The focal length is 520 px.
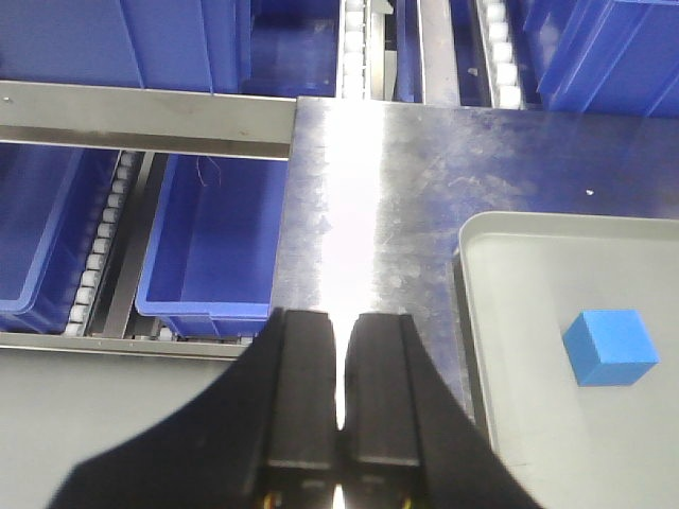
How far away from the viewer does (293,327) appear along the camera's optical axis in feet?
0.365

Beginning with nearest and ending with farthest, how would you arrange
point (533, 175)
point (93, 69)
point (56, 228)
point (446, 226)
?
point (446, 226) < point (533, 175) < point (93, 69) < point (56, 228)

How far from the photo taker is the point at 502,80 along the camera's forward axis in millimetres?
569

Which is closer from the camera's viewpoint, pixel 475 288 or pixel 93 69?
pixel 475 288

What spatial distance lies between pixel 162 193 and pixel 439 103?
1.891ft

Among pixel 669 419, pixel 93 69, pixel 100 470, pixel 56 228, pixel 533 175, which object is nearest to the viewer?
pixel 100 470

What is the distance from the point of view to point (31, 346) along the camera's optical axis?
3.177ft

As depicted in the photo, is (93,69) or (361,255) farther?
(93,69)

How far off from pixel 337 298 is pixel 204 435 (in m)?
0.297

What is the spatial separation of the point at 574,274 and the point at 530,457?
0.464ft

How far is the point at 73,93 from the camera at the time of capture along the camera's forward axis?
1.708 feet

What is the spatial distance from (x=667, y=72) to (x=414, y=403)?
0.516m

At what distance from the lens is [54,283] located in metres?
0.899

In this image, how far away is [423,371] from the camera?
0.320 ft

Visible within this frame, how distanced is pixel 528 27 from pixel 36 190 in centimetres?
101.8

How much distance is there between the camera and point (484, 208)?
427 millimetres

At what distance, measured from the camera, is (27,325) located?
90.3cm

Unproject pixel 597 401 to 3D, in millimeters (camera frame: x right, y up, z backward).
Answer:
(171, -109, -332)

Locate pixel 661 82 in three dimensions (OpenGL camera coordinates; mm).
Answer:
(308, 136, -486)

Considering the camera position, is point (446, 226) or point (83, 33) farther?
point (83, 33)

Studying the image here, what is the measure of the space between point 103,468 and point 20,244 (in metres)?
1.137

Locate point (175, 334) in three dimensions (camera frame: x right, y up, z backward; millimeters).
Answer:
(-280, -194, -963)

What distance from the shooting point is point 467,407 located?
1.067 feet
